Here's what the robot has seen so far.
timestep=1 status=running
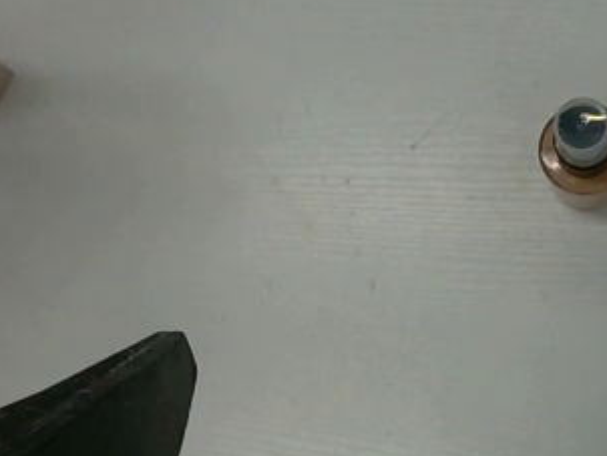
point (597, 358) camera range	333 millimetres.
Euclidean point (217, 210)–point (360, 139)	80 millimetres.
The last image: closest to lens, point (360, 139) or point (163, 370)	Point (163, 370).
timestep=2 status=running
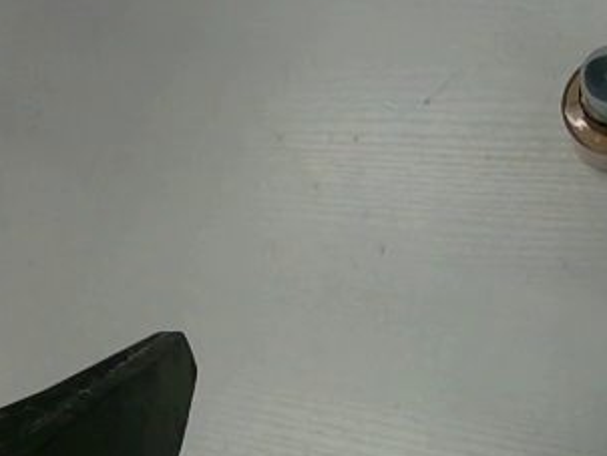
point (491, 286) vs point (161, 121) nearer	Point (491, 286).
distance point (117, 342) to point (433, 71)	199 millimetres.
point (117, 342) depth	400 millimetres.
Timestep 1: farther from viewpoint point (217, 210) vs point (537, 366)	Point (217, 210).
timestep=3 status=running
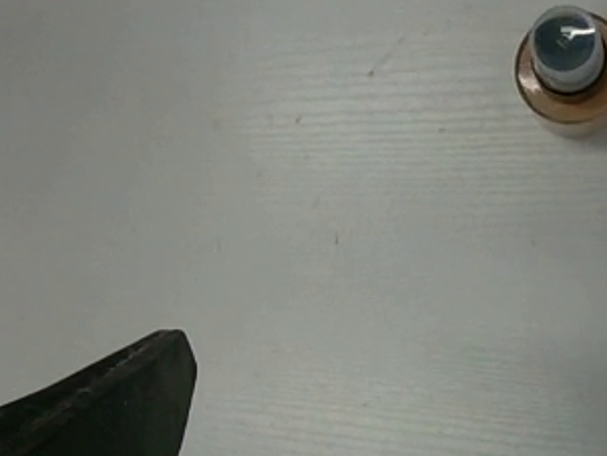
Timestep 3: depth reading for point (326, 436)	332 millimetres.
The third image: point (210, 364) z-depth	350 millimetres.
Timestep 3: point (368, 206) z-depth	321 millimetres.
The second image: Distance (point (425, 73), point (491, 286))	98 millimetres.
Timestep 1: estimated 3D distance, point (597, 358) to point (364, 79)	170 millimetres.
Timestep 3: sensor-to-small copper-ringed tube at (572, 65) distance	204 millimetres.
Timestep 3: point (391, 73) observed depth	315 millimetres.
